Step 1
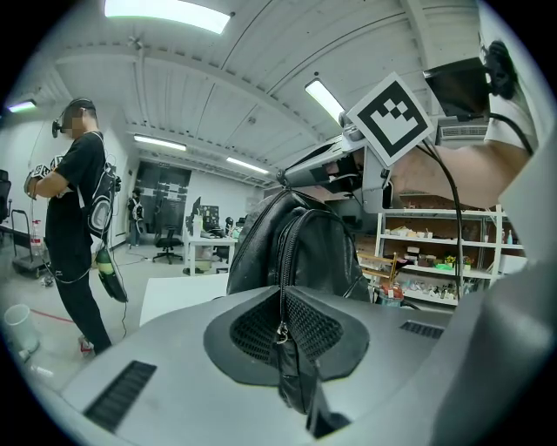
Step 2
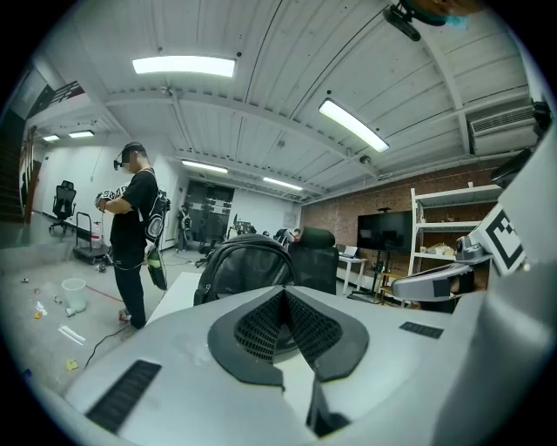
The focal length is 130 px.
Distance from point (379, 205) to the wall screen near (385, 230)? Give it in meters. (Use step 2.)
0.76m
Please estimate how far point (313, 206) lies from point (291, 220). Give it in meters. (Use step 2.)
1.01m
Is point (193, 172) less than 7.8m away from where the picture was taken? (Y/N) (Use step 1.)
Y
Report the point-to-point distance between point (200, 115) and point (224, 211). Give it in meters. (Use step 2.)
3.10m
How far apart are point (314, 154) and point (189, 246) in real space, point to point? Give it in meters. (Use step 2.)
4.54m
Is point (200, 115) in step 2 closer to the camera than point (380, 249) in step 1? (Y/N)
Y
